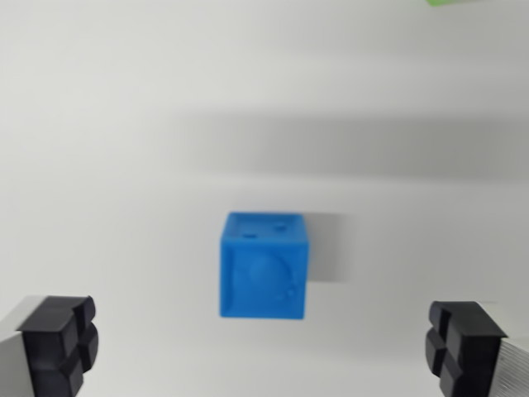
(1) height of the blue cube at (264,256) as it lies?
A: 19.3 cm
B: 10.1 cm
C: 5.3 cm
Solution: C
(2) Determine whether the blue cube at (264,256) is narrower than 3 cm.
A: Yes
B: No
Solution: B
